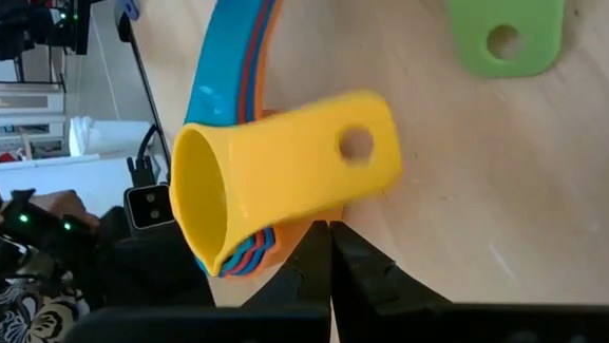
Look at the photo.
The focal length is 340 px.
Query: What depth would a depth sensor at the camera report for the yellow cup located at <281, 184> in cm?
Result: Around 11.5 centimetres.
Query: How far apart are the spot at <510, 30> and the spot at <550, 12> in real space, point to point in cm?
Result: Around 1.2 centimetres.
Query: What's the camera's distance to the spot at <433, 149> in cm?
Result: Around 13.9 centimetres.
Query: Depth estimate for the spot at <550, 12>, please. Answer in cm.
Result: Around 9.8 centimetres.
